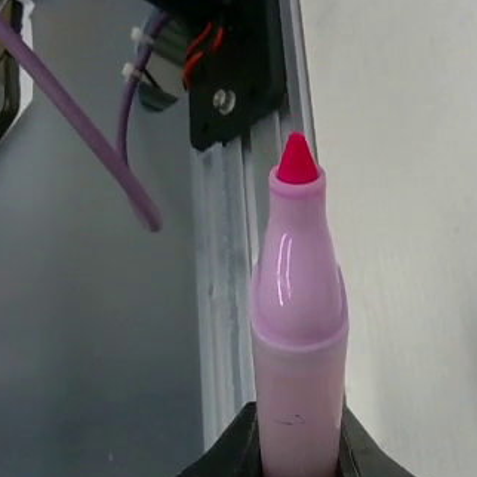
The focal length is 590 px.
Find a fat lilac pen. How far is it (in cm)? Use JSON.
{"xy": [298, 292], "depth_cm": 8.2}
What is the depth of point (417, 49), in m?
0.25
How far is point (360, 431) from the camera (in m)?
0.12
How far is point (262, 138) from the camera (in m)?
0.30
